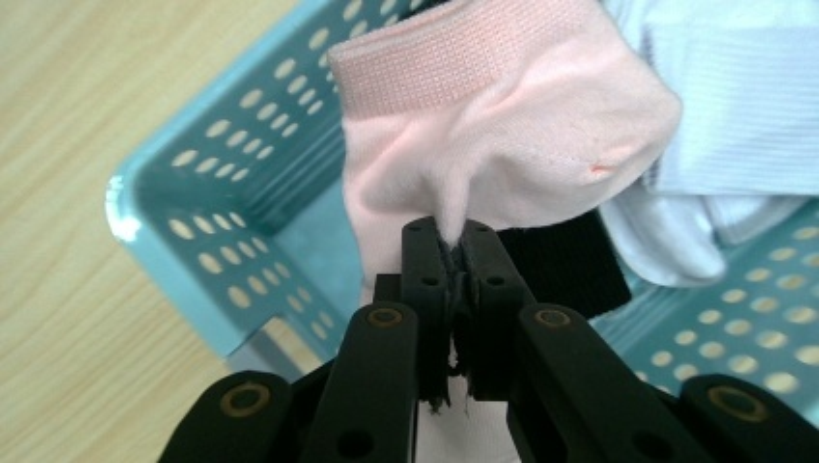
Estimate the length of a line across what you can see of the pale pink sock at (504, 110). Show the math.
True span ≈ 9.2 cm
Edges: (345, 176), (636, 56)
Apparent span = √((636 - 345)² + (176 - 56)²) = 315 px
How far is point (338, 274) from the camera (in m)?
0.21
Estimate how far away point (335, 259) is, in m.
0.21
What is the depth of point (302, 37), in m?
0.13
